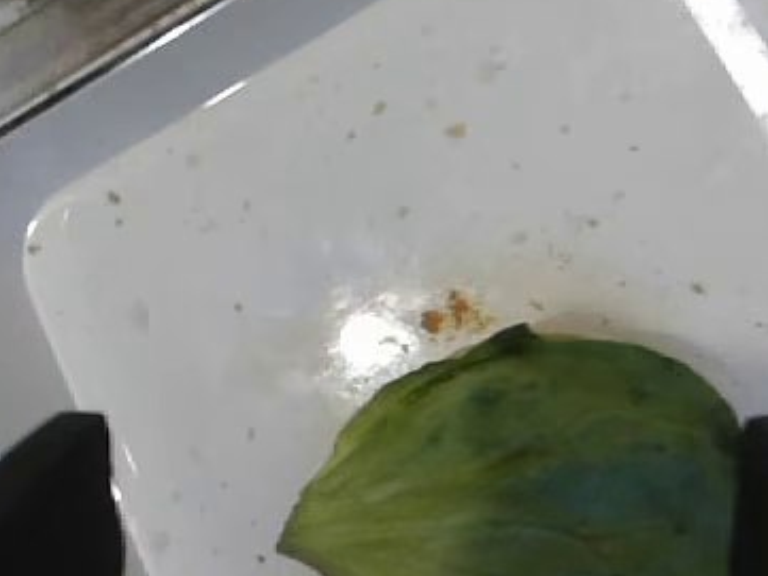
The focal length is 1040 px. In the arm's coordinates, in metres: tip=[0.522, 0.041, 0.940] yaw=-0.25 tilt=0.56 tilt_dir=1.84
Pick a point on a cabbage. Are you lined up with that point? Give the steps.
Cabbage: at (522, 504)
Where the gripper would land: (552, 420)
Gap right in the image ≈ -0.004 m
Gap up in the image ≈ -0.016 m
Image right, in the arm's axes = (cos(yaw), sin(yaw)) = (cos(-0.25), sin(-0.25)) = (0.969, -0.247)
Image up, in the arm's axes = (-sin(yaw), cos(yaw)) = (0.247, 0.969)
Move = gap right × image right + gap up × image up = -0.004 × (0.969, -0.247) + (-0.016) × (0.247, 0.969) = (-0.008, -0.015) m
New position = tip + move = (0.522, 0.041) + (-0.008, -0.015) = (0.514, 0.026) m
Length of the move = √((-0.008)² + (-0.015)²) = 0.017 m
Lined up (within 0.02 m)? 0.017 < 0.02, so yes
